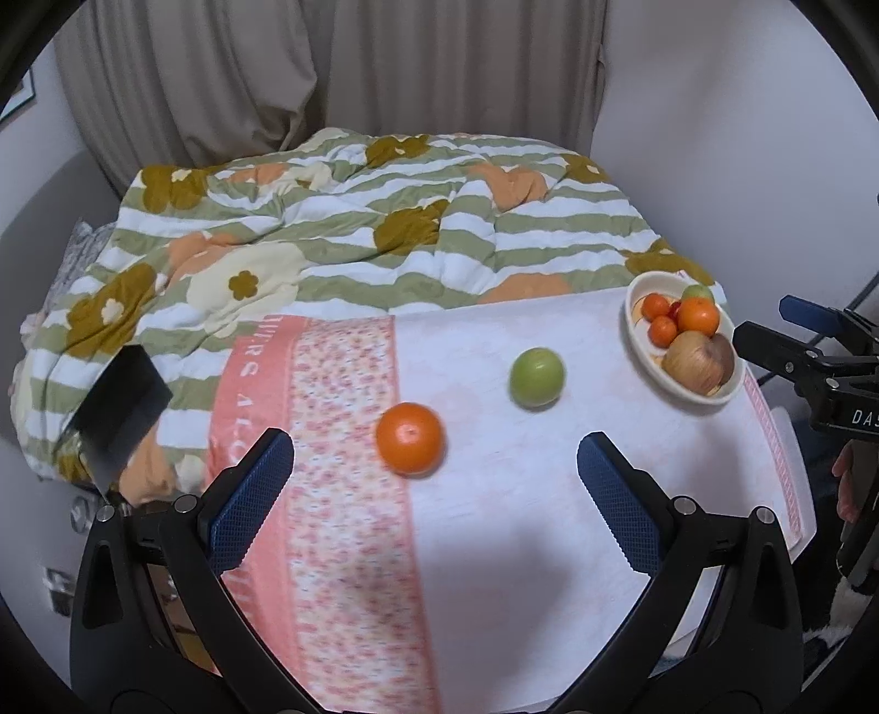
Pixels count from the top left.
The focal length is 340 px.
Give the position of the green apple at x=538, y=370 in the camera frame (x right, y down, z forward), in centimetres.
(8.8, 3.0, 28.4)
